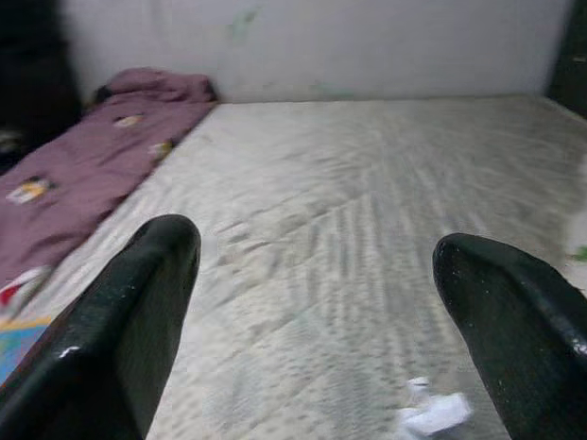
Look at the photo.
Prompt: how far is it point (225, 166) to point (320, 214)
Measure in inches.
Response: 13.9 inches

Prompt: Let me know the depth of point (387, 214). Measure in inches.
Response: 31.9 inches

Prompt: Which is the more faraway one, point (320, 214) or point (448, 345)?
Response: Point (320, 214)

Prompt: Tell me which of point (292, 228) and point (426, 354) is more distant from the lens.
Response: Point (292, 228)

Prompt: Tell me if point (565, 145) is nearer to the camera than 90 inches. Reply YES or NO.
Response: YES

